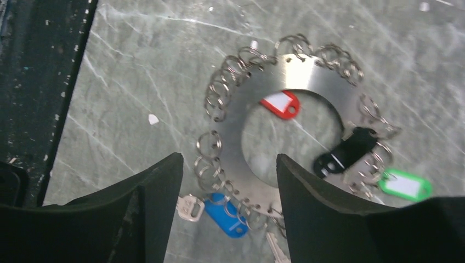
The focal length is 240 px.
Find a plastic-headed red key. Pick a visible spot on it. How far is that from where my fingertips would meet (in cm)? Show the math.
Where the fingertips would meet: pixel (227, 160), depth ≈ 14.9 cm
Plastic-headed red key: pixel (281, 104), depth ≈ 20.0 cm
Forward = object depth − fingertip depth = 20.0 − 14.9 = 5.1 cm
Right of the fingertips ≈ 4.3 cm
Down from the fingertips ≈ -4.0 cm
Distance = √(forward² + right² + down²) = √(5.1² + 4.3² + (-4.0)²) = 7.8 cm
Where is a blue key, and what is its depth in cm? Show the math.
Location: (225, 214)
Edges: (210, 197), (243, 235)
Span in pixels = √((243 − 210)² + (235 − 197)²) = 50 px
Actual span ≈ 4.6 cm
Depth = focal length × actual span ÷ span in pixels = 240 × 4.6 ÷ 50 = 22.1 cm
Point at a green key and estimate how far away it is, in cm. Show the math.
Location: (404, 185)
Edges: (381, 178), (431, 193)
Span in pixels = √((431 − 381)² + (193 − 178)²) = 52 px
Actual span ≈ 4.8 cm
Depth = focal length × actual span ÷ span in pixels = 240 × 4.8 ÷ 52 = 22.2 cm
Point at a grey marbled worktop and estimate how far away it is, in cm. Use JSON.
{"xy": [126, 59], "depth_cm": 20.0}
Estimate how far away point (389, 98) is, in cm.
20.2
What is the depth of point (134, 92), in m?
0.203
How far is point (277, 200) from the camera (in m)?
0.211
